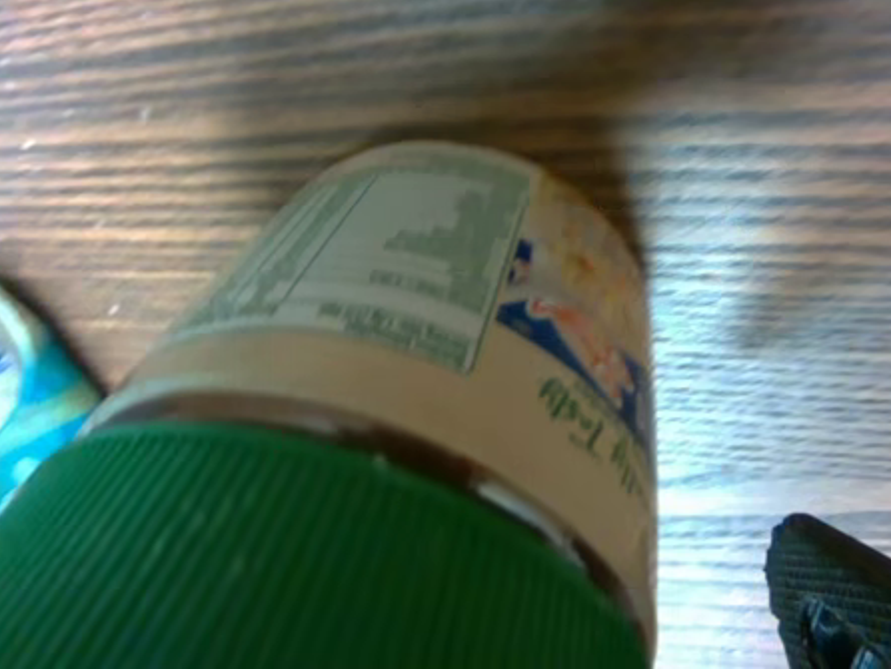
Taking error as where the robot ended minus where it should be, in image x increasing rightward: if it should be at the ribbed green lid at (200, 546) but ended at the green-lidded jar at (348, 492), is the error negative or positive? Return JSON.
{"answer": "positive"}
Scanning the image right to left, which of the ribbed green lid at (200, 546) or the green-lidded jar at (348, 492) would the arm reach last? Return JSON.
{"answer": "the ribbed green lid"}
